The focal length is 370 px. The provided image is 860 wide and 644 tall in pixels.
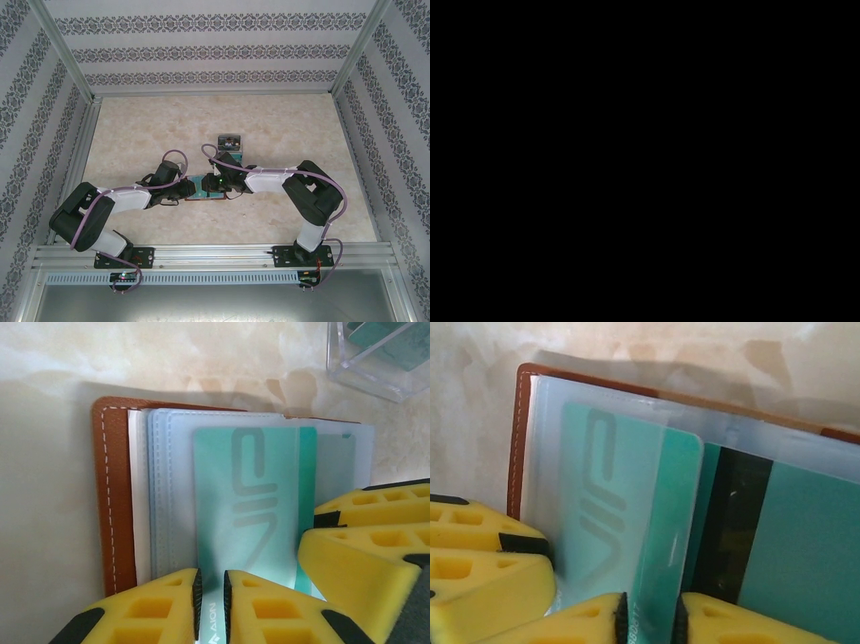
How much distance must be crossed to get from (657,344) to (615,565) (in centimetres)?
6.4

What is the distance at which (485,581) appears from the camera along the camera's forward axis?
9.5cm

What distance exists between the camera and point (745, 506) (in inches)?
3.14

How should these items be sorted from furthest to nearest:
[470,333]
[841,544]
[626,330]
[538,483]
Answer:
[470,333] > [538,483] > [626,330] > [841,544]

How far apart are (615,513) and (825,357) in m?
0.065

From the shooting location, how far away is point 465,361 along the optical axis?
0.162m

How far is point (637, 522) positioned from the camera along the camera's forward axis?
0.326ft

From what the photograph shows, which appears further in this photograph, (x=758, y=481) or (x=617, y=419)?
(x=617, y=419)

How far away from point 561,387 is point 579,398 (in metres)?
0.012

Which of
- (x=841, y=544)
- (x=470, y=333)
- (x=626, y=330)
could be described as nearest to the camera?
(x=841, y=544)

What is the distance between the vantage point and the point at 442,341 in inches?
6.74

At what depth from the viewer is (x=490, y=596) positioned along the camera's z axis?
95 millimetres

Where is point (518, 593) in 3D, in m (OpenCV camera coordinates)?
(-0.035, 0.030, 0.104)

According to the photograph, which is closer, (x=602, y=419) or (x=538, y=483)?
(x=602, y=419)

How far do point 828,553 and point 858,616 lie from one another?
1.2cm

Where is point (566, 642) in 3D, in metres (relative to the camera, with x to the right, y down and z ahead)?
(-0.015, 0.030, 0.072)

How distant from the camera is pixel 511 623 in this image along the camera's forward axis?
103mm

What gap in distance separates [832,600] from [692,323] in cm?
7.4

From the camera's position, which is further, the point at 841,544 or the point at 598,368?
the point at 598,368

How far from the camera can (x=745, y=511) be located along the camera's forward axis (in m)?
0.080

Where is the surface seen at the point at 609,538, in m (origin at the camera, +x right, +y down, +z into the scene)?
(-0.010, 0.016, 0.108)

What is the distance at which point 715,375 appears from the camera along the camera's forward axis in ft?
0.315
